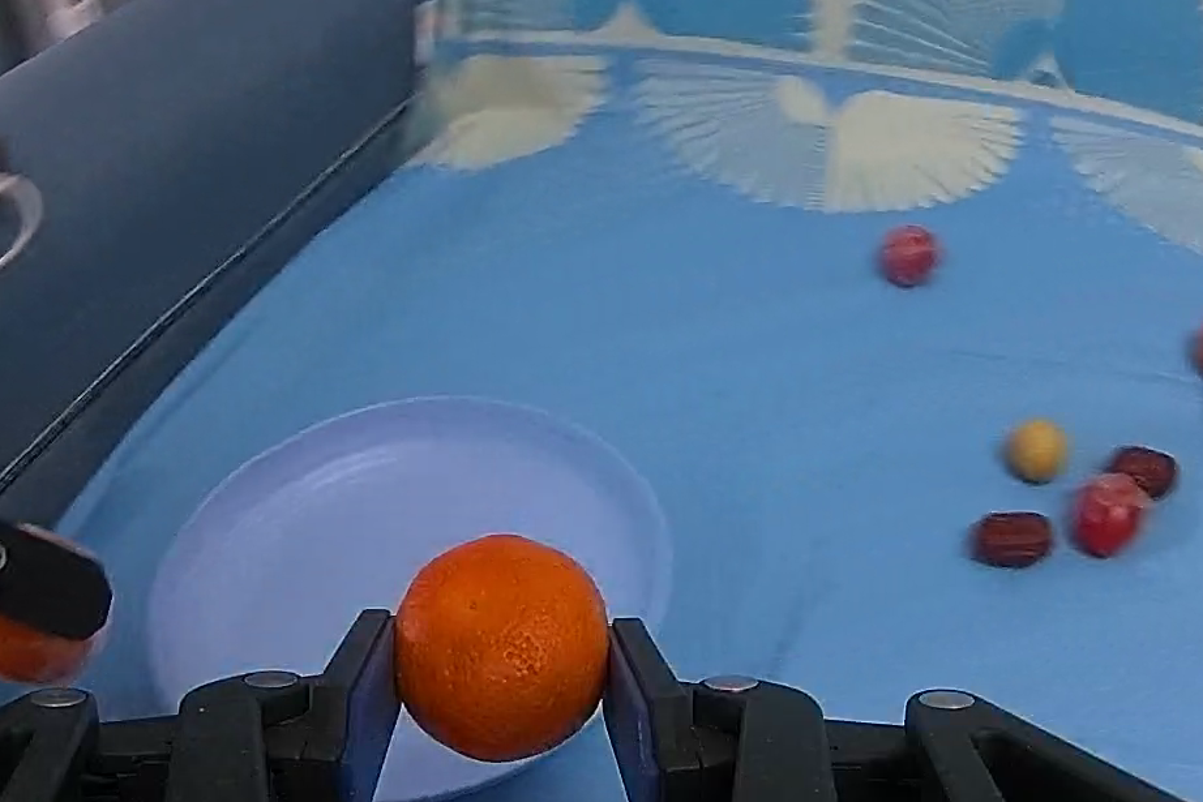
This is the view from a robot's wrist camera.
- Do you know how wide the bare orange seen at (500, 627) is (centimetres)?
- About 2.8 centimetres
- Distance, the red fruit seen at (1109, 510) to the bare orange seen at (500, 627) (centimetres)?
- About 31.1 centimetres
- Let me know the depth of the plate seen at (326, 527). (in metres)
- About 0.403 metres
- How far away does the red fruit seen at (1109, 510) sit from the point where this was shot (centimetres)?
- About 32.7 centimetres
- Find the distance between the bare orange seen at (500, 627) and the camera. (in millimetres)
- About 125 millimetres
